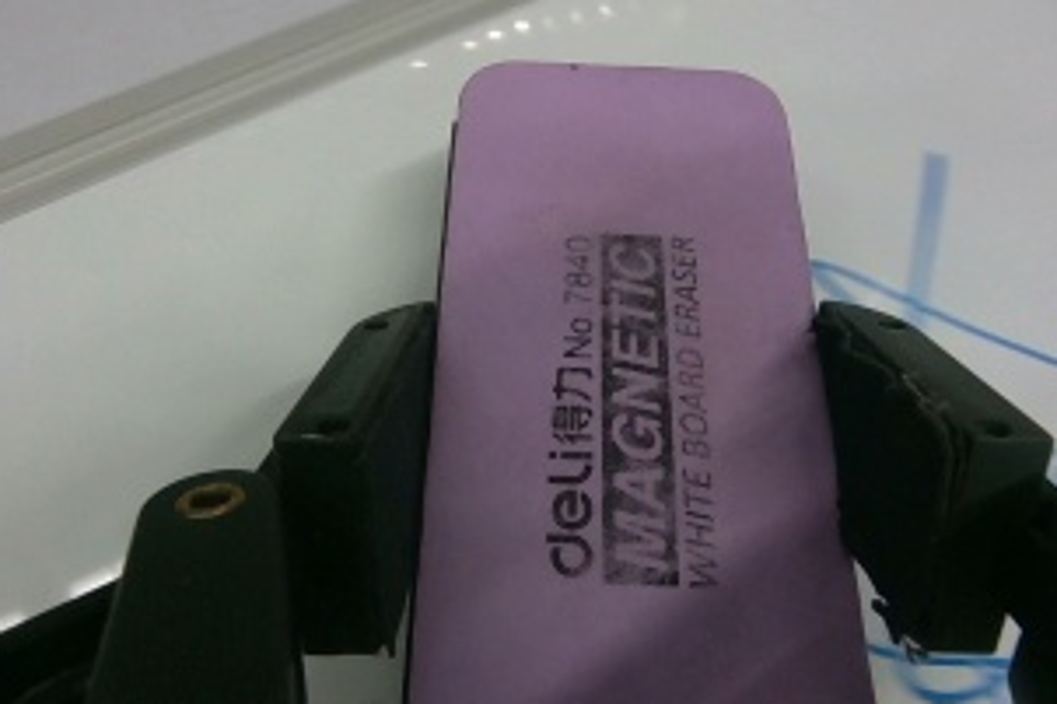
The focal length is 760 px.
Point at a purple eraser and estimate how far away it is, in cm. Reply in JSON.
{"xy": [638, 621], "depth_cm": 7.7}
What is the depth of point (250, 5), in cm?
17.1
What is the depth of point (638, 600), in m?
0.078
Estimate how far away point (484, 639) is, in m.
0.076
